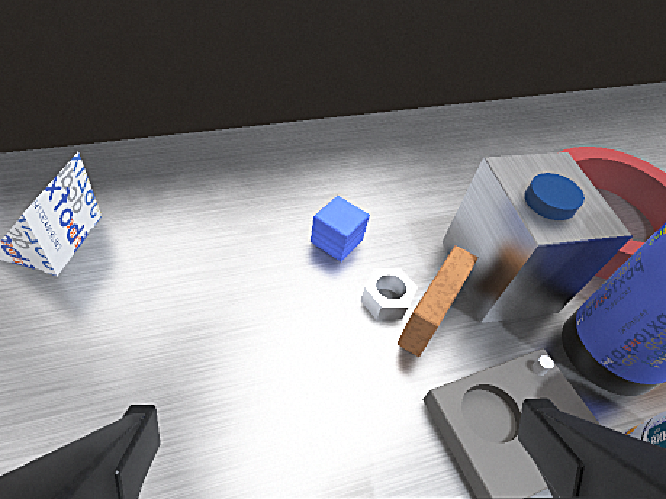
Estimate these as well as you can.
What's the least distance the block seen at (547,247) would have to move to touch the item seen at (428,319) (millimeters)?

5 mm

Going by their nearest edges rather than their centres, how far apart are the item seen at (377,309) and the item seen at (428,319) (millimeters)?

4 mm

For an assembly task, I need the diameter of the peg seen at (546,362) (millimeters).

7 mm

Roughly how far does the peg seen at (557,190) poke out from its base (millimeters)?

7 mm

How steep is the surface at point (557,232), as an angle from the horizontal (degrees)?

0 deg

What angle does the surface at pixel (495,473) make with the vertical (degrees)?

90 deg

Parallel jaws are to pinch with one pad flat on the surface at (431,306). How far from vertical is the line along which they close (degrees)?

0 deg

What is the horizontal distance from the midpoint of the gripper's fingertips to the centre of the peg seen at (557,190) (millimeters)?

163 mm

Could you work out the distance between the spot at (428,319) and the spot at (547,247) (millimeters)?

62 mm

